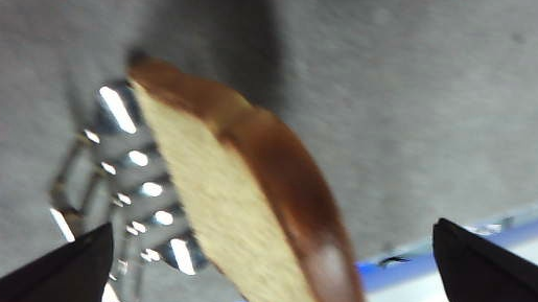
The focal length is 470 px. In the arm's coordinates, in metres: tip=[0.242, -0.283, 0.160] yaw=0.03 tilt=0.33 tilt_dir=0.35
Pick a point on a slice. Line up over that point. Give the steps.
Slice: at (248, 214)
Where the gripper would land: (253, 217)
Gap right in the picture ≈ 0.002 m
Gap up in the picture ≈ -0.004 m
Picture right, in the arm's axes = (cos(yaw), sin(yaw)) = (cos(0.03), sin(0.03)) = (1.000, 0.030)
Picture up, in the arm's axes = (-sin(yaw), cos(yaw)) = (-0.030, 1.000)
Move = gap right * picture right + gap up * picture up = 0.002 * (1.000, 0.030) + (-0.004) * (-0.030, 1.000) = (0.002, -0.004) m
Target = tip + move = (0.242, -0.283) + (0.002, -0.004) = (0.244, -0.287) m
Length of the move = sqrt(0.002^2 + (-0.004)^2) = 0.004 m
Already lined up (within 0.02 m)? 0.004 < 0.02, so yes
